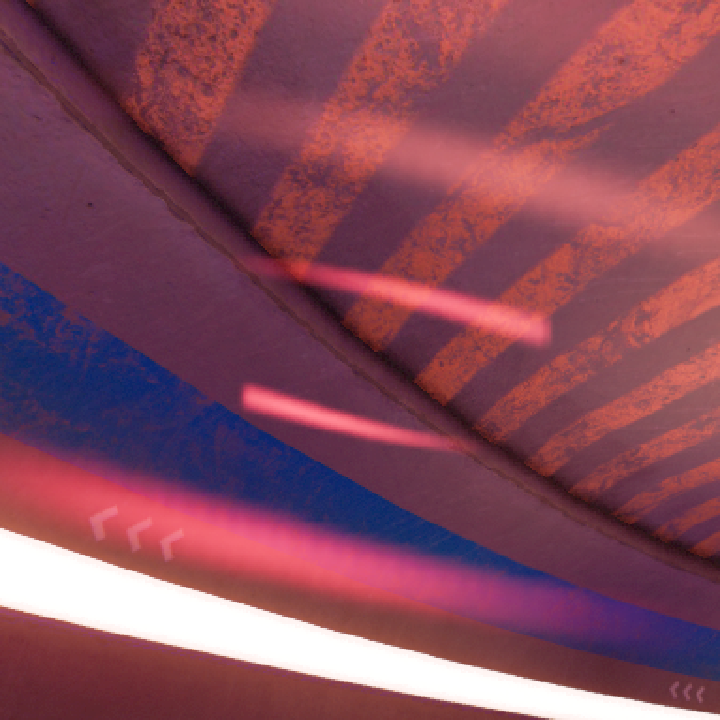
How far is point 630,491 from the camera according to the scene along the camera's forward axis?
40.9 feet

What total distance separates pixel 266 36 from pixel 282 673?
8.87 metres

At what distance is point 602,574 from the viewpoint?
13.6 m

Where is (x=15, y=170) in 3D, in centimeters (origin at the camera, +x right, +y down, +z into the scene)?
(-299, -165, 534)

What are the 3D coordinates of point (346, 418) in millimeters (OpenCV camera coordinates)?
(-176, 845, 8660)

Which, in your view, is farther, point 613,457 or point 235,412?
point 613,457

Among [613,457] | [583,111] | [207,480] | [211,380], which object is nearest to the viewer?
[583,111]

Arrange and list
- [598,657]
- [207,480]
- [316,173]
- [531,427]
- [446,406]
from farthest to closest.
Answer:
[598,657]
[531,427]
[446,406]
[207,480]
[316,173]

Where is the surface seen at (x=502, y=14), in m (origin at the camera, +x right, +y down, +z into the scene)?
(1.22, -2.94, 5.13)

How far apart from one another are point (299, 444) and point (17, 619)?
3933 millimetres

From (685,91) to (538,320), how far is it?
3.46m

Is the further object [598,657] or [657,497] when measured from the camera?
[598,657]

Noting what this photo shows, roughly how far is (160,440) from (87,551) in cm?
155

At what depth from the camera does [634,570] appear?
45.2 feet

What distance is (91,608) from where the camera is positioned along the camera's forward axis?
311 inches

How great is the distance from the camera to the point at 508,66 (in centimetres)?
550

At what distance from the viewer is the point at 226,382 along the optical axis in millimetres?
7654

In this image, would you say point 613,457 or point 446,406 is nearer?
point 446,406

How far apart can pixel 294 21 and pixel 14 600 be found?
23.0 feet

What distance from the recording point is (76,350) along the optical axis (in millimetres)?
6671

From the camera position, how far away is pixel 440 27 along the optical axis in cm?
525

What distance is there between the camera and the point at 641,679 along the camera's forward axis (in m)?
15.6

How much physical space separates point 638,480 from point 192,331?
961 cm
